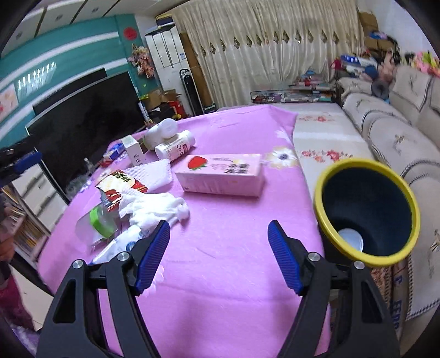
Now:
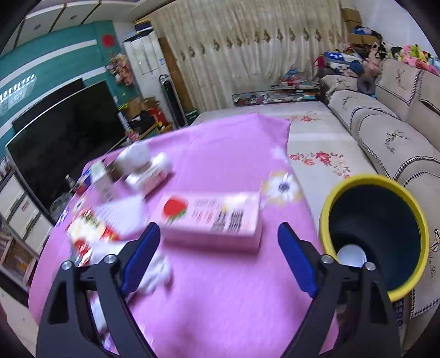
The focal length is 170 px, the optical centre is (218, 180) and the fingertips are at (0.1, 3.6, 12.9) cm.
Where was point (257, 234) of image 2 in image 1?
[258, 181]
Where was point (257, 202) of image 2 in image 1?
[259, 158]
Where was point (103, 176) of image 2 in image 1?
[135, 144]
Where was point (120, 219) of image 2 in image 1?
[148, 175]
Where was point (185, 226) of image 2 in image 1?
[203, 173]
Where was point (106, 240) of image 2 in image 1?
[135, 190]
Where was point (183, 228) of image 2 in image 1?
[202, 174]
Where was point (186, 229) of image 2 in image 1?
[204, 174]
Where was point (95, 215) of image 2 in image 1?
[125, 174]
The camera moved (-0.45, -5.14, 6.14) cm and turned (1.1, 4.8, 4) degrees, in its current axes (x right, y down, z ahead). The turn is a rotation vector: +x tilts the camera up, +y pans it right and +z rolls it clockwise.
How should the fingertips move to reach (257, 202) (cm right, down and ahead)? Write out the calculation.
Match in image 1: (259, 158)
Lens distortion: small
With the camera's turn undone = (259, 158) rotated by (-1.1, -4.8, -4) degrees = (243, 159)
Disparity in y = 159 - 202 = -43 px
Pixels from centre = 159 - 180 = -21 px
Depth = (focal length · move down - pixels from centre · move ahead) / disparity = (170 · (-5.14) - (-21) · 6.14) / (-43) = (-873.8 - (-128.94)) / (-43) = -744.86 / (-43) = 17.3 cm
Right of the camera = (x - centre x) · depth / focal length = (257 - 218) · 17.3 / 170 = 4.0 cm
Down from the camera = (y - centre y) · depth / focal length = (202 - 180) · 17.3 / 170 = 2.2 cm
From the fingertips = (right, down, depth) - fingertips = (4.0, 2.2, 17.3) - (0.1, 3.6, 12.9) = (3.9, -1.4, 4.4) cm
Would closing now pinch that exact spot? no
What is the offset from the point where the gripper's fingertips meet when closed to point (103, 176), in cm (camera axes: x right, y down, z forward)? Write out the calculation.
Match in image 1: (135, 144)
Lens distortion: too large to triangulate
Depth by eye ≈ 25.0 cm
Right of the camera ≈ -20.4 cm
Down from the camera ≈ -0.7 cm
From the fingertips = (right, down, depth) - fingertips = (-20.4, -0.7, 25.0) - (0.1, 3.6, 12.9) = (-20.5, -4.3, 12.1) cm
Would closing now pinch that exact spot? no
